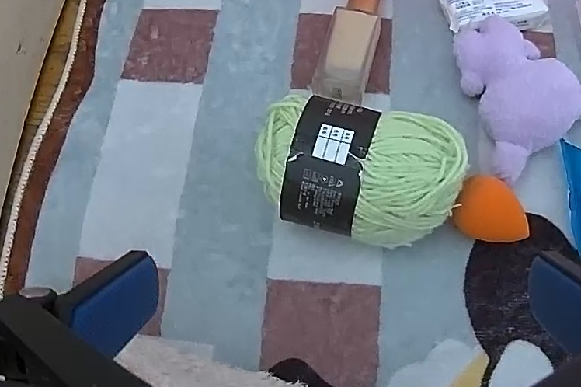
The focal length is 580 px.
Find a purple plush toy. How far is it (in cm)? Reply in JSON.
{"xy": [533, 100], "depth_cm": 37.5}
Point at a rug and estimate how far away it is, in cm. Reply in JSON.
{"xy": [205, 15], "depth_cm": 45.0}
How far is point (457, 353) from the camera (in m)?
0.33
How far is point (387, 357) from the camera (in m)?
0.33
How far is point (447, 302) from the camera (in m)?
0.35
